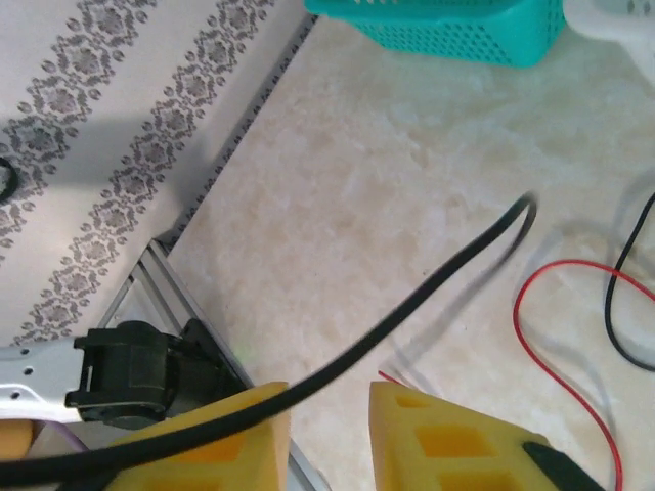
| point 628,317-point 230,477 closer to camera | point 230,477 |
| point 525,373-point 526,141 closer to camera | point 525,373 |
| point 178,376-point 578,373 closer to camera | point 578,373 |
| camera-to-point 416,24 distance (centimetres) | 31.5 |
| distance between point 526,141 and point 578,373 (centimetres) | 18.5 |
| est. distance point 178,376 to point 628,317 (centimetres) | 36.5 |
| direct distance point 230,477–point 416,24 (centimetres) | 34.3 |
